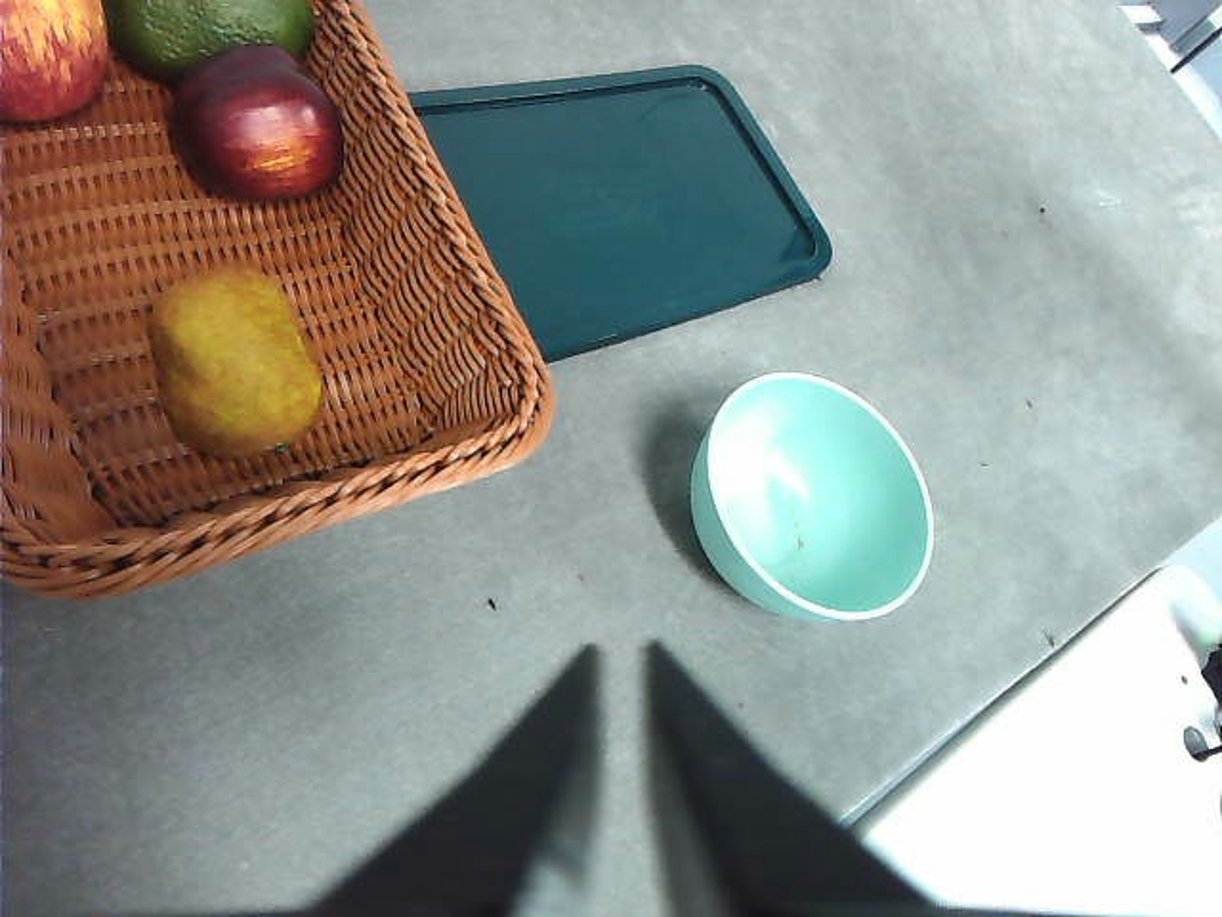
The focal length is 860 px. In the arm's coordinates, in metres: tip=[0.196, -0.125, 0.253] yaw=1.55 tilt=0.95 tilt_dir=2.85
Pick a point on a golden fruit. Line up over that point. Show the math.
Golden fruit: at (231, 360)
Where the gripper would land: (399, 860)
Error right in the picture ≈ -0.087 m
Error up in the picture ≈ 0.150 m
Picture right, in the arm's axes = (cos(yaw), sin(yaw)) = (cos(1.55), sin(1.55)) = (0.021, 1.000)
Picture up, in the arm's axes = (-sin(yaw), cos(yaw)) = (-1.000, 0.021)
Move = error right * picture right + error up * picture up = -0.087 * (0.021, 1.000) + 0.150 * (-1.000, 0.021) = (-0.152, -0.084) m
Goal = tip + move = (0.196, -0.125) + (-0.152, -0.084) = (0.044, -0.209) m
Length of the move = sqrt((-0.152)^2 + (-0.084)^2) = 0.174 m
Already lined up (within 0.02 m)? 0.174 >= 0.02, so no
